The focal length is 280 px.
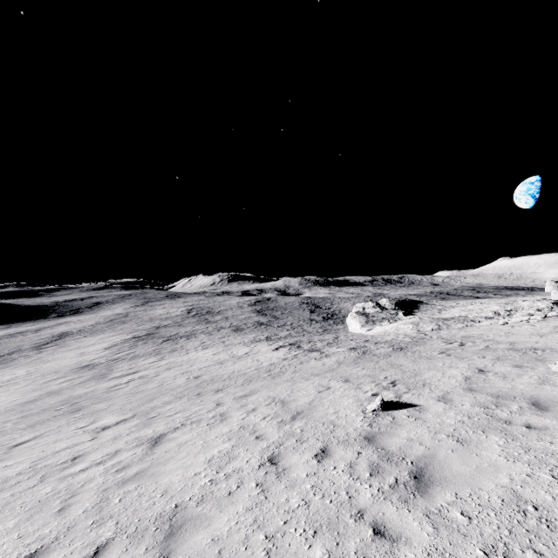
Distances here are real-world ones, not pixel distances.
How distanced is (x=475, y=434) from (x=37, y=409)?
782 inches

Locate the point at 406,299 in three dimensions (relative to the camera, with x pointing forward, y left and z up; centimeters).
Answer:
(5394, -2469, -396)

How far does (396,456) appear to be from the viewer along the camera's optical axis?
5.34 meters

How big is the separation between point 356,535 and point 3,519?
21.9 ft

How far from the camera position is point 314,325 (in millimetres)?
55031

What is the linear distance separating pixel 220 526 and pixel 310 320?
191ft

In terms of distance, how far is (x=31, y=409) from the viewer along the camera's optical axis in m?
15.4

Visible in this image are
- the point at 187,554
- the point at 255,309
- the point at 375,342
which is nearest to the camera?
the point at 187,554

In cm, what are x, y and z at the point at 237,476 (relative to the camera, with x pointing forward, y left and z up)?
(557, 83, -394)

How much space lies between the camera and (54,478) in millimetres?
6785

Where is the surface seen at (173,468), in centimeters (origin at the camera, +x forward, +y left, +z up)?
(634, 241, -431)

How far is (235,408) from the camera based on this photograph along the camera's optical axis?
33.2 feet

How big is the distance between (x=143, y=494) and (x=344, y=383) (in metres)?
7.81

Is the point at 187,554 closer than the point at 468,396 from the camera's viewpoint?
Yes

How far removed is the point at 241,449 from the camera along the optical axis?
6.75 metres

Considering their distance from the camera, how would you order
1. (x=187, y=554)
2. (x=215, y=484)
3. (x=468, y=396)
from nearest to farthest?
(x=187, y=554) → (x=215, y=484) → (x=468, y=396)

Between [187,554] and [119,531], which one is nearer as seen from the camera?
[187,554]

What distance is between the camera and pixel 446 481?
4.36 metres

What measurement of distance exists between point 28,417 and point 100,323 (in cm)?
6452

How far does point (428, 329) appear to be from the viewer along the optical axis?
31312 millimetres

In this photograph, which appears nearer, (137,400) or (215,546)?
(215,546)

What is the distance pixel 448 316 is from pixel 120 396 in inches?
1586

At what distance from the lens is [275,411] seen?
30.0 ft
